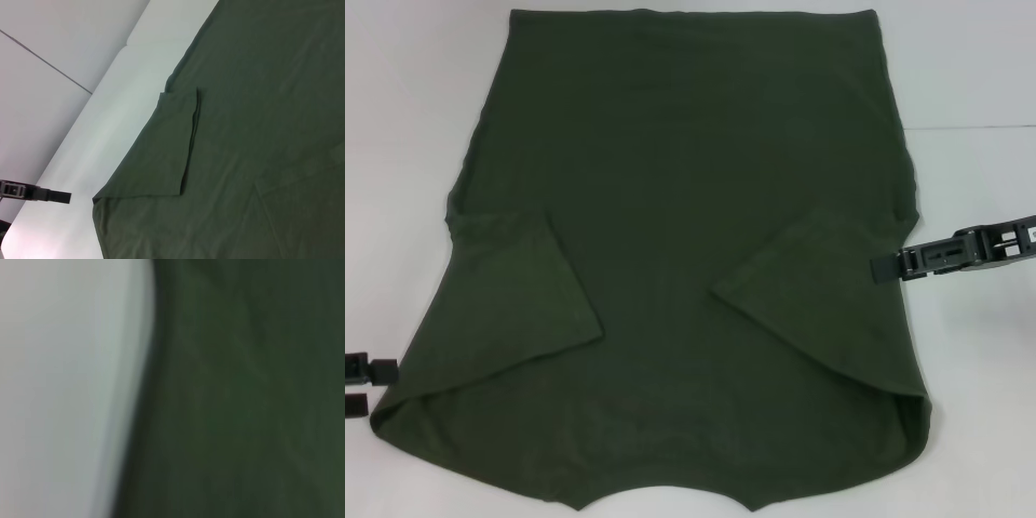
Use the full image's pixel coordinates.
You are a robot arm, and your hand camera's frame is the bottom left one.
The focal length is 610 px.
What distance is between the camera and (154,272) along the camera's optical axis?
0.984 ft

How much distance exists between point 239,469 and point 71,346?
111 millimetres

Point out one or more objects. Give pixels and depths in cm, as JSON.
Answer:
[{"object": "shirt", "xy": [297, 412], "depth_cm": 36.8}]

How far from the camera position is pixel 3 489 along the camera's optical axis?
20.2cm

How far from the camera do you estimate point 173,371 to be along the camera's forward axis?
11.29 inches

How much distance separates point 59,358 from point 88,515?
0.06m

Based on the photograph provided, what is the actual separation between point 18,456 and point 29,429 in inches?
0.44

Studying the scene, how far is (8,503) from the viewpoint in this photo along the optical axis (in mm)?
202

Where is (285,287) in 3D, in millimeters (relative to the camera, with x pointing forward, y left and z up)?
(407, -76, 68)

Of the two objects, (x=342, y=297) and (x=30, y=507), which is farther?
(x=342, y=297)

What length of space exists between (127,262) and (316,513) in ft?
0.59

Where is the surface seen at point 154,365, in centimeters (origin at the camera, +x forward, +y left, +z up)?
(27.9, 0.8, 1.0)

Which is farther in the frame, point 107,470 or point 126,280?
point 126,280

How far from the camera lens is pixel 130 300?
28.0 cm

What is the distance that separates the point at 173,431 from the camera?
0.898 ft

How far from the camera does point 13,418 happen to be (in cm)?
21.3

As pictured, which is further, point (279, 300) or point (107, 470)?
point (279, 300)

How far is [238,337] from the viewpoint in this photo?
340mm
